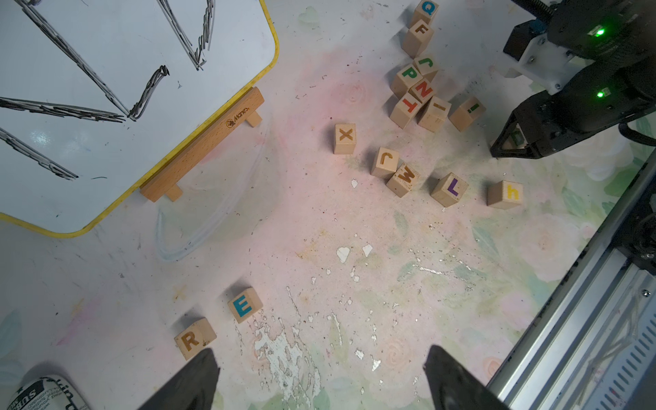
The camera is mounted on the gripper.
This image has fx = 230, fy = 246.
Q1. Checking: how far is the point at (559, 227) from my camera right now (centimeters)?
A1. 34.0 centimeters

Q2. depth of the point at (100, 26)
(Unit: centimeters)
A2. 20.2 centimeters

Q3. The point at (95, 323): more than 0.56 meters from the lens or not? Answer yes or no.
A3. No

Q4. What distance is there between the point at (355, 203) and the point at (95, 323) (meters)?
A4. 0.381 meters

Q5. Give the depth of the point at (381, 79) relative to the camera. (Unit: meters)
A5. 0.370 meters

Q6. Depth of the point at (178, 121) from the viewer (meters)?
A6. 0.275 meters

